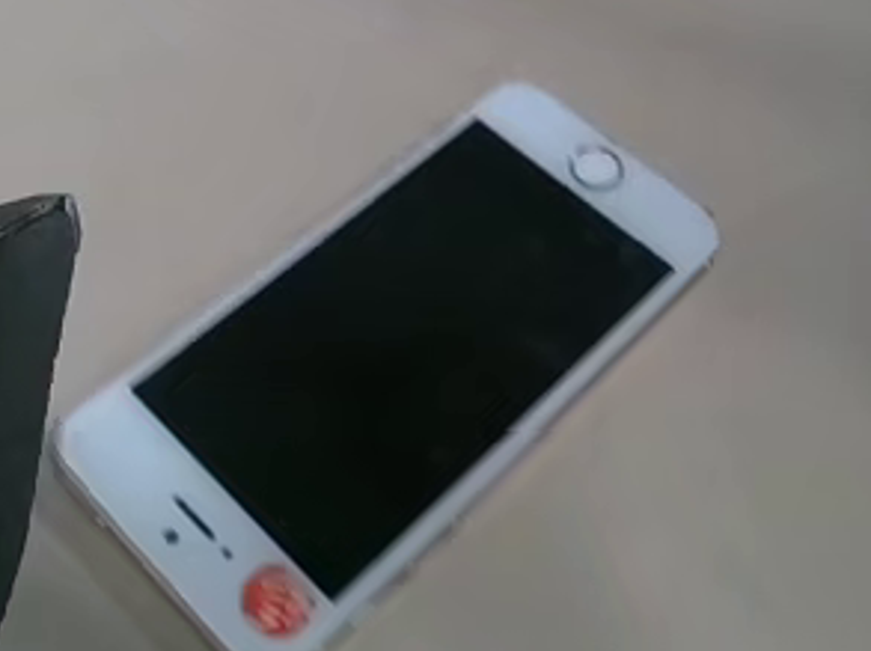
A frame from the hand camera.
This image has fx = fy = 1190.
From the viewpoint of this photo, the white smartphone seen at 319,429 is 0.188m away.
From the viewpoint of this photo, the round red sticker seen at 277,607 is 0.170m away.
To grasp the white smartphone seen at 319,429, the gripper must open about 0.052m.
